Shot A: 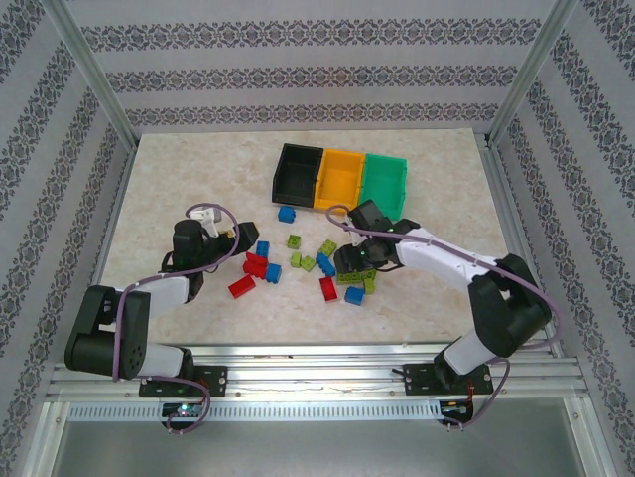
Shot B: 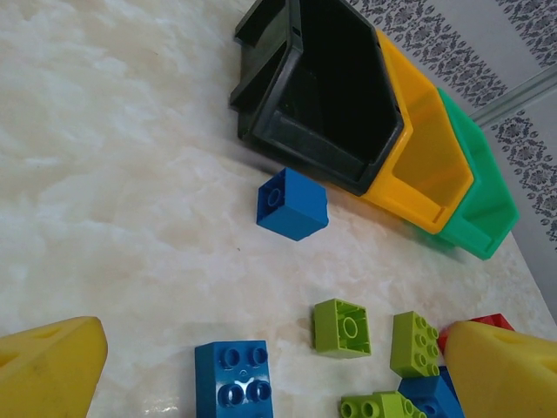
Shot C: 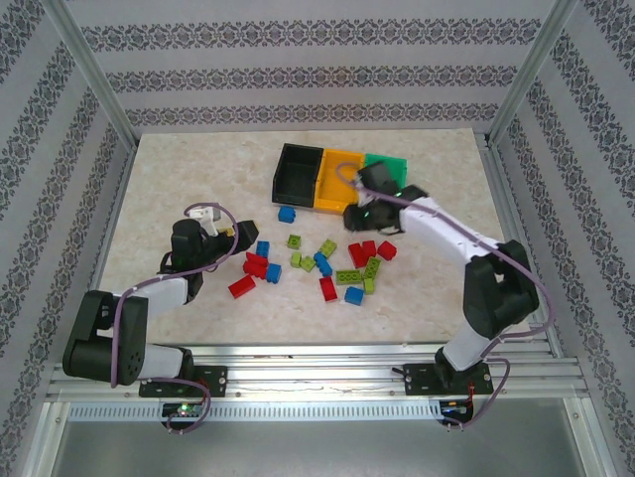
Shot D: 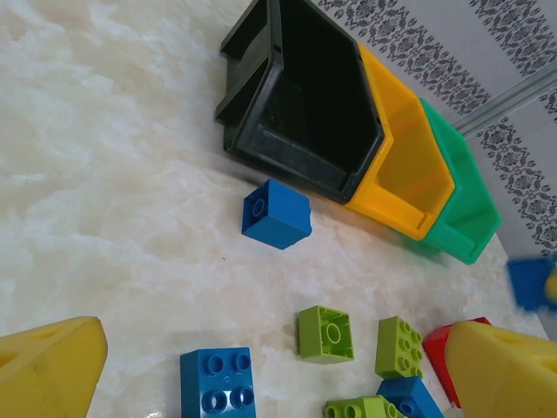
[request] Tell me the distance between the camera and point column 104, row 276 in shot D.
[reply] 6.8 in.
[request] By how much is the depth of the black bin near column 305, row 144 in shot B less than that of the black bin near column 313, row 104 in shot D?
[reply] 5.1 in.
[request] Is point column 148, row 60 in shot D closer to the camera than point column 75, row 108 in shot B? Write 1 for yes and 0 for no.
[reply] 0
